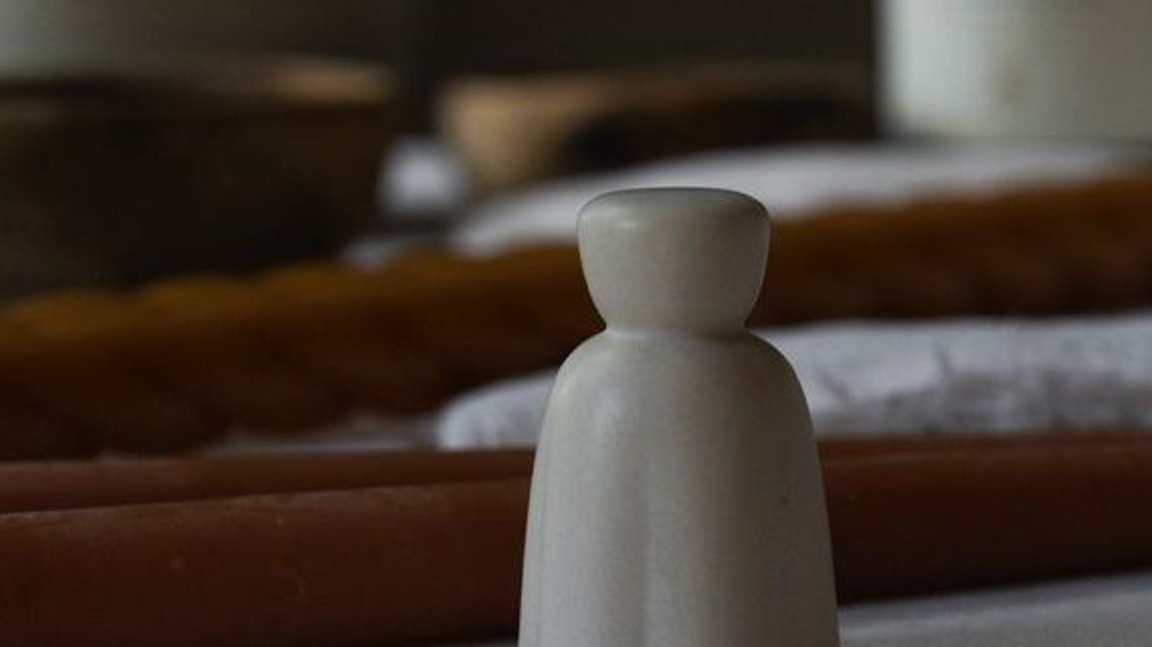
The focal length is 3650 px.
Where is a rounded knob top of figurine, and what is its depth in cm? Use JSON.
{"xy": [674, 257], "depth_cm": 41.7}
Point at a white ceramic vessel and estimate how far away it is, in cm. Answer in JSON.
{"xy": [678, 494], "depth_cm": 41.5}
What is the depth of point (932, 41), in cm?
98.4
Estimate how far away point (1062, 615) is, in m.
0.47
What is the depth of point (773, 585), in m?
0.42
